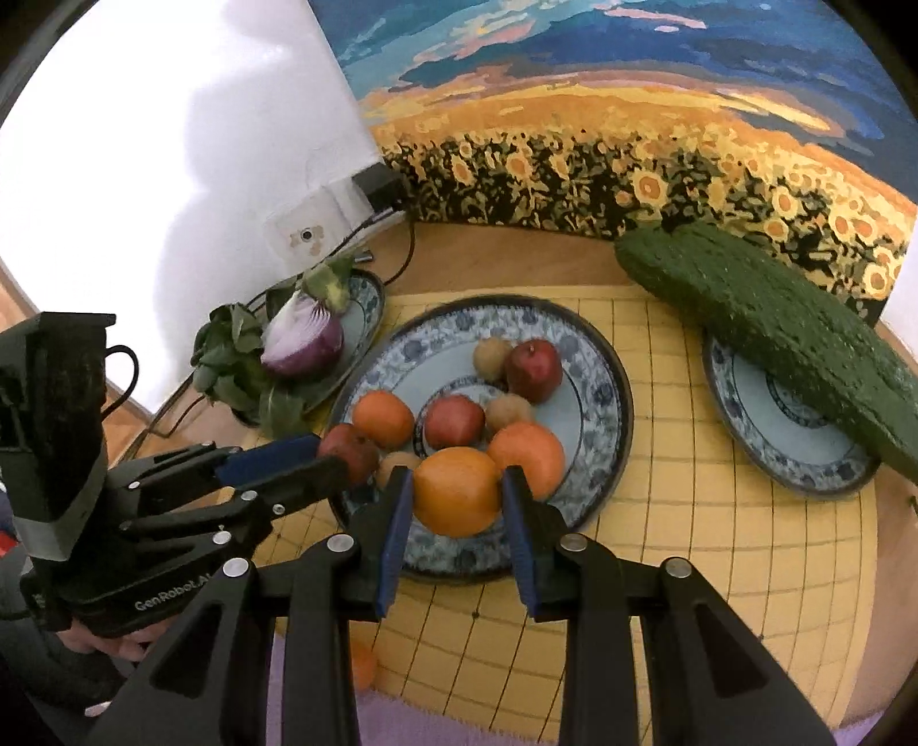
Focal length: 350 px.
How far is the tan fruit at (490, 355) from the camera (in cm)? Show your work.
Actual span ≈ 2.6 cm
Opposite edges: (483, 379), (497, 337)
Span in the image = sqrt((497 - 483)^2 + (379 - 337)^2) = 44 px
Depth = focal length * actual span / span in the image = 350 * 2.6 / 44 = 20.7 cm
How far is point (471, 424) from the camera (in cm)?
17.1
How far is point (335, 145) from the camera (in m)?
0.307
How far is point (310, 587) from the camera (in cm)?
6.2
